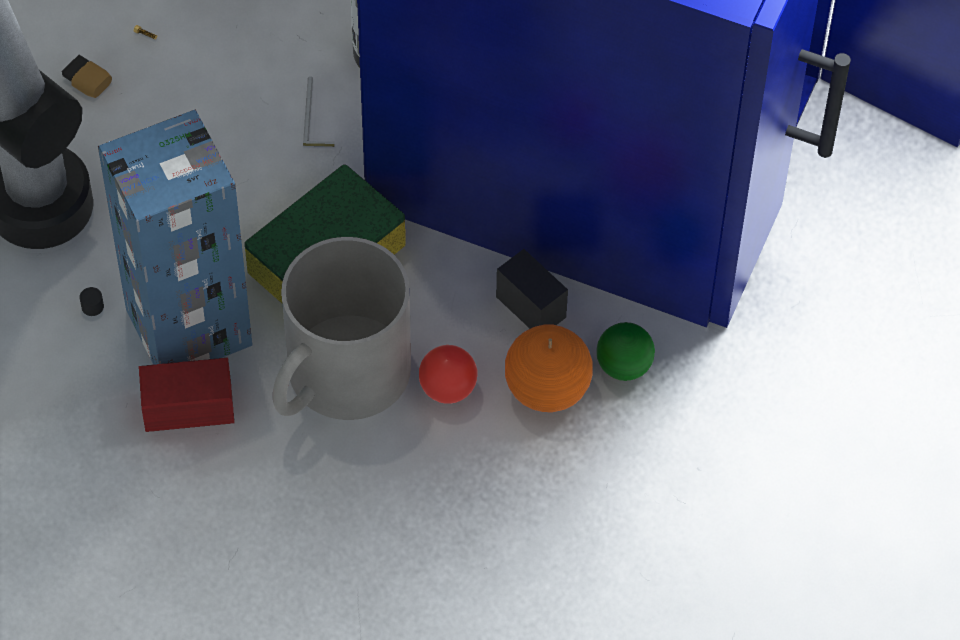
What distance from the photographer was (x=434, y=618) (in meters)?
2.029

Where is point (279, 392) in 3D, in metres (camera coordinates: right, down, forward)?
(-0.141, 0.051, 2.042)

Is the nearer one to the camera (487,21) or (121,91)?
(487,21)

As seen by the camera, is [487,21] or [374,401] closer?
[487,21]

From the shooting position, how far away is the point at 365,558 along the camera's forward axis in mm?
2053

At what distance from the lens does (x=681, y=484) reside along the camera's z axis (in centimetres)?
208.8

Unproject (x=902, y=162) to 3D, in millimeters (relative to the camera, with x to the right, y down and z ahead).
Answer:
(326, -122, 2240)

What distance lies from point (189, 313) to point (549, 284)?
26.6 centimetres

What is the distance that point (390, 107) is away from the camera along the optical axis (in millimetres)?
2092

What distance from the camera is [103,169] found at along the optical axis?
1998mm

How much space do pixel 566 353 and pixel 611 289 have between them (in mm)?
109

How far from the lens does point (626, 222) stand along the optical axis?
208.9 centimetres

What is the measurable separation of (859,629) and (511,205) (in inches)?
15.73

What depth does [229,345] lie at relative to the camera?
2130mm

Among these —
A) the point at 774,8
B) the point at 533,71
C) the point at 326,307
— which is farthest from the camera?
the point at 326,307

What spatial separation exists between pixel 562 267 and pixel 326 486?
25.0 centimetres

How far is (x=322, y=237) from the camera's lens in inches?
84.58
